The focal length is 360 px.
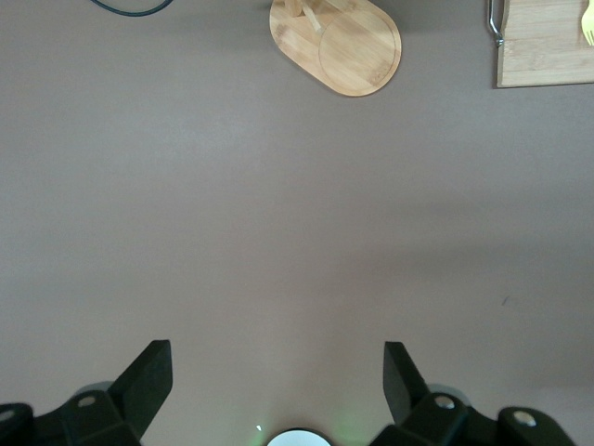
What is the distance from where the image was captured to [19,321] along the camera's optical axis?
26.98 inches

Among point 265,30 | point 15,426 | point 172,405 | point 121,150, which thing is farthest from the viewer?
point 172,405

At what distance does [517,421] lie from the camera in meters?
0.094

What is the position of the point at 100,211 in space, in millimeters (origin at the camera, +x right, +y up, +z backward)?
(-356, 28, -638)

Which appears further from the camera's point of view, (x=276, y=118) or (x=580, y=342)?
(x=580, y=342)

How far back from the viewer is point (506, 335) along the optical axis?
0.643m

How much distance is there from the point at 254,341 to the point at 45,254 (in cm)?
41.9

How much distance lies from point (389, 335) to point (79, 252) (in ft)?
1.926

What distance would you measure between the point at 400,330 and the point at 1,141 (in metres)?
0.780

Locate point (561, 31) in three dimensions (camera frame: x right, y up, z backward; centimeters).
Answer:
(39.1, 29.3, -53.6)

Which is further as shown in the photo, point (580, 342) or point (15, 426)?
point (580, 342)

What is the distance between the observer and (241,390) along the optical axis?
0.690m

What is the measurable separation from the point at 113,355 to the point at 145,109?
46.5cm

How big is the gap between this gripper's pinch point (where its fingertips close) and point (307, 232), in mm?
466

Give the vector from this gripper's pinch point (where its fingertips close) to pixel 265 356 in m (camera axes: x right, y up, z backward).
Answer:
(-0.053, -0.180, -0.509)

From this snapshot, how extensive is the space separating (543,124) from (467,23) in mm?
203

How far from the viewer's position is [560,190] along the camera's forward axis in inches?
23.36

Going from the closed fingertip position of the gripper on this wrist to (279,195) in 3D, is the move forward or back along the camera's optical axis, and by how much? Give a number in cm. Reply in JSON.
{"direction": "forward", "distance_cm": 45.4}

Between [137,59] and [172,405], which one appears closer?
[137,59]

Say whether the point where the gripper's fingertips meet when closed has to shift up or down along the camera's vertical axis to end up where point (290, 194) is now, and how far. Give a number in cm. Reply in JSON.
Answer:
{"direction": "up", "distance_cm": 11.7}

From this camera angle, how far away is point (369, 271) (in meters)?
0.634

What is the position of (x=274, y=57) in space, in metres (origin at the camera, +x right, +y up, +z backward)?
(-0.041, 0.274, -0.578)

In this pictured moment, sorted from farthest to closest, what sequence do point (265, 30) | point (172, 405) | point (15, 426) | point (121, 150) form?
point (172, 405)
point (121, 150)
point (265, 30)
point (15, 426)

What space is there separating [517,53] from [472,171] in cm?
18.5

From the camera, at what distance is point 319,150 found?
23.66 inches

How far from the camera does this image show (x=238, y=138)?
23.78 inches

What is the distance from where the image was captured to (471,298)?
2.079ft
